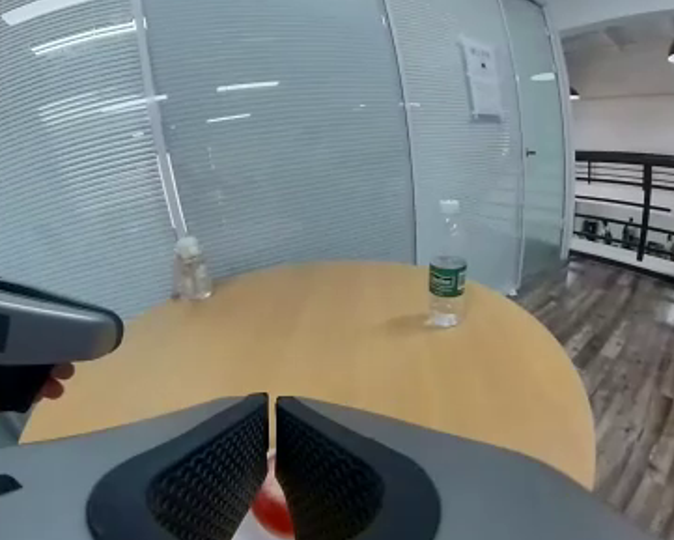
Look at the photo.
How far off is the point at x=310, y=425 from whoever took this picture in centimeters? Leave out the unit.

8.3

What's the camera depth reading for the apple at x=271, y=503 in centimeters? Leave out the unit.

19.1

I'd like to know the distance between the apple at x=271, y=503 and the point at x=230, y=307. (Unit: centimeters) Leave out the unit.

56.4

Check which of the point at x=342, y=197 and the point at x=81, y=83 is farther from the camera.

point at x=342, y=197

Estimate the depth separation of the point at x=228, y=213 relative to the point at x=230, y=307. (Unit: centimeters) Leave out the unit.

27.7

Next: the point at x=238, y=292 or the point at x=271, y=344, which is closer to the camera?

point at x=271, y=344

